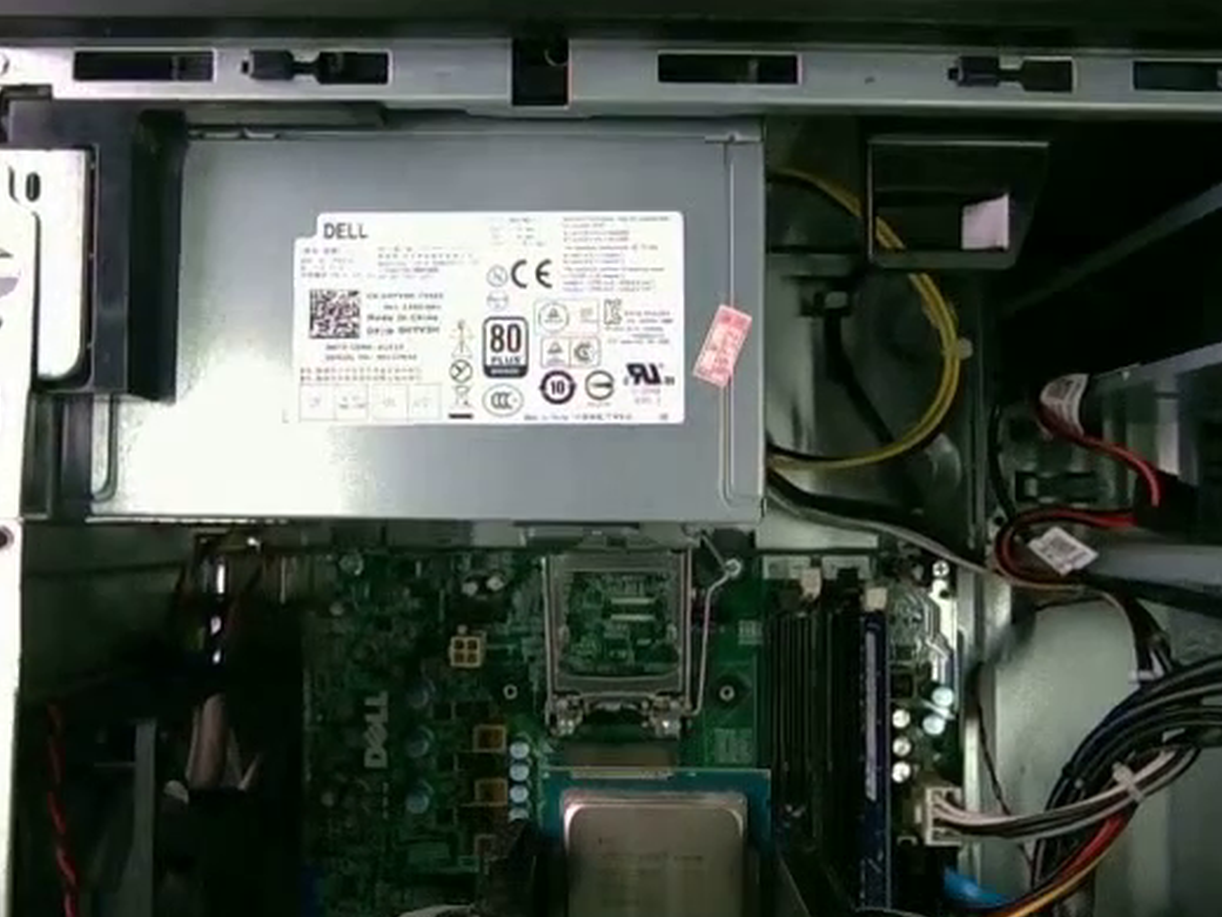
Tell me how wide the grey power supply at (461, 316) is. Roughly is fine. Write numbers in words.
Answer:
eight centimetres
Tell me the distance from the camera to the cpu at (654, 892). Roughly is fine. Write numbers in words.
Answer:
fifteen centimetres
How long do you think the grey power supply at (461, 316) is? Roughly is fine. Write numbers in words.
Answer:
twelve centimetres
